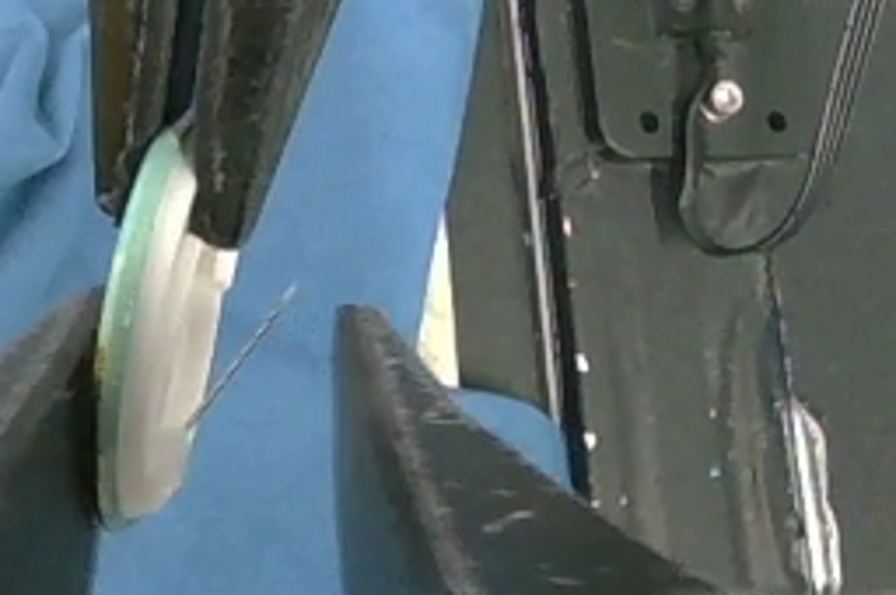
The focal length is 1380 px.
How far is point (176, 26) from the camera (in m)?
0.12
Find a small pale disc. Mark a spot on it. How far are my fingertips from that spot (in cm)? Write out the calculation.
Where the fingertips would meet: at (220, 333), depth ≈ 14.9 cm
Small pale disc: at (159, 337), depth ≈ 12.9 cm
Ahead = object depth - fingertip depth = 12.9 - 14.9 = -2.0 cm
Right of the fingertips ≈ -0.5 cm
Down from the fingertips ≈ -0.2 cm
Distance = sqrt(ahead^2 + right^2 + down^2) = sqrt((-2.0)^2 + (-0.5)^2 + (-0.2)^2) = 2.1 cm
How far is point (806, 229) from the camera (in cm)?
39.1
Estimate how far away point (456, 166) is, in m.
0.38
